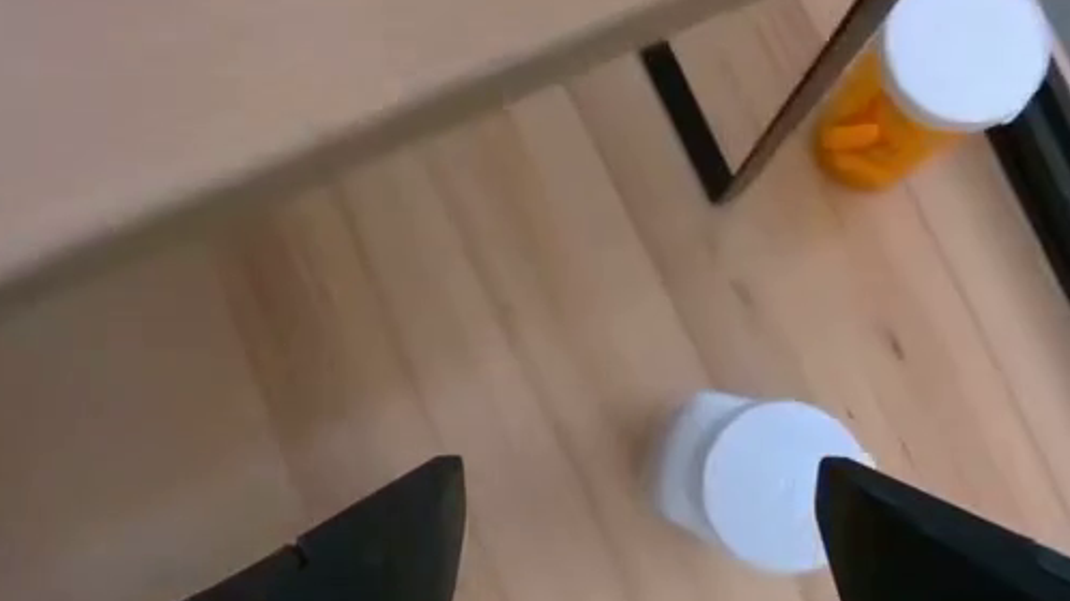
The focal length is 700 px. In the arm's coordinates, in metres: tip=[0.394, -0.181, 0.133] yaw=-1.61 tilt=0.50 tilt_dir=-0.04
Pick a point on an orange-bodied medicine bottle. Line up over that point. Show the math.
Orange-bodied medicine bottle: at (940, 82)
Spot straight below the gripper: (611, 469)
Offset right in the picture ≈ 0.087 m
Offset up in the picture ≈ 0.104 m
Picture right, in the arm's axes = (cos(yaw), sin(yaw)) = (cos(-1.61), sin(-1.61)) = (-0.039, -0.999)
Picture up, in the arm's axes = (-sin(yaw), cos(yaw)) = (0.999, -0.039)
Move = offset right × picture right + offset up × picture up = 0.087 × (-0.039, -0.999) + 0.104 × (0.999, -0.039) = (0.101, -0.091) m
Goal = tip + move = (0.394, -0.181) + (0.101, -0.091) = (0.495, -0.272) m
Length of the move = √(0.101² + (-0.091)²) = 0.136 m
Lined up before moving (within 0.02 m)? 0.136 ≥ 0.02, so no
